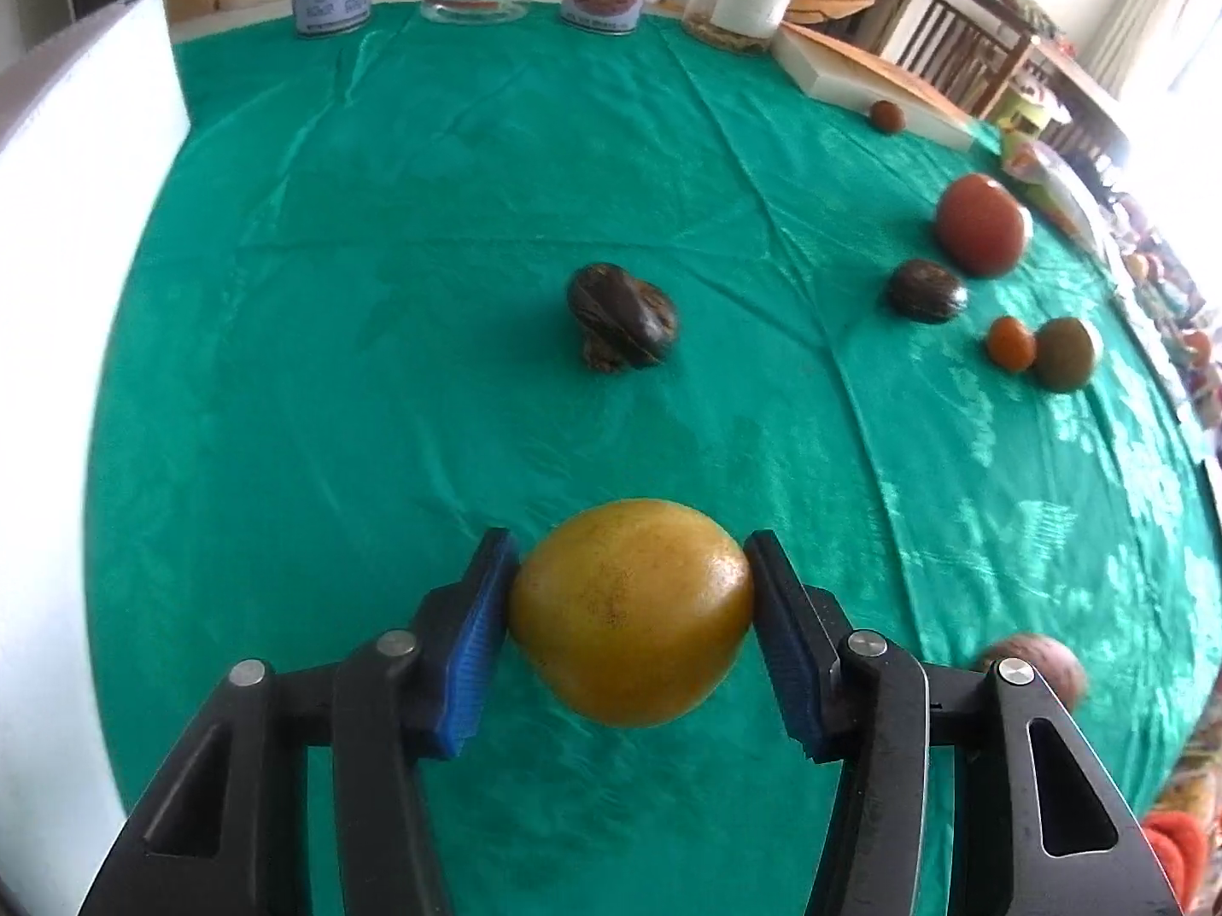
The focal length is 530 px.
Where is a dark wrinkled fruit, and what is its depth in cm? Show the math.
Position in the image: (627, 319)
Edge pixels: (608, 263), (640, 367)
Span in the image = √((640 − 608)² + (367 − 263)²) = 109 px
Actual span ≈ 3.4 cm
Distance = focal length × actual span ÷ span in the image = 530 × 3.4 ÷ 109 = 16.5 cm
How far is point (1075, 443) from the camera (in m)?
0.234
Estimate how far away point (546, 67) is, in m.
0.280
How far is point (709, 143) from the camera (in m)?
0.269
